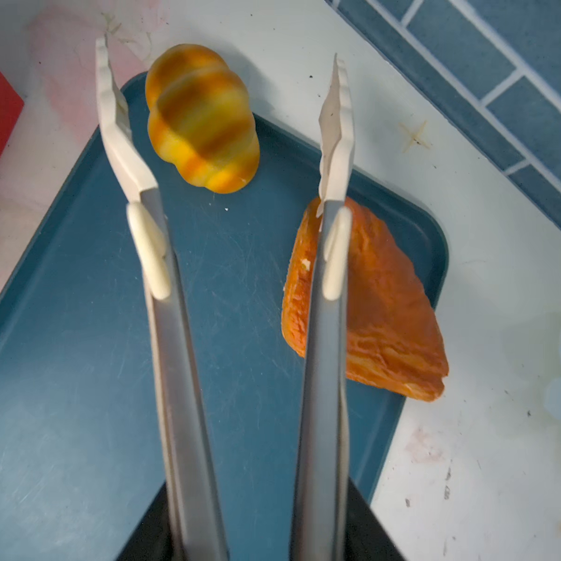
<question>check: width of the striped golden croissant at (202, 133) < 100 millimetres? Reply YES or NO.</question>
<answer>YES.</answer>
<question>Find the depth of the reddish-brown pastry at (395, 343). Measure in millimetres. Use a full sentence.</question>
<answer>The image puts the reddish-brown pastry at (395, 343) at a depth of 192 millimetres.</answer>
<question>how far away is the striped golden croissant at (202, 133) from the camera in this shot
Measure in millimetres. Use a full sentence.</question>
<answer>From where the picture was taken, the striped golden croissant at (202, 133) is about 190 millimetres away.</answer>
<question>camera to the tray at (31, 476) distance pls
Measure in millimetres. Use a full sentence.</question>
<answer>In this image, the depth of the tray at (31, 476) is roughly 197 millimetres.</answer>
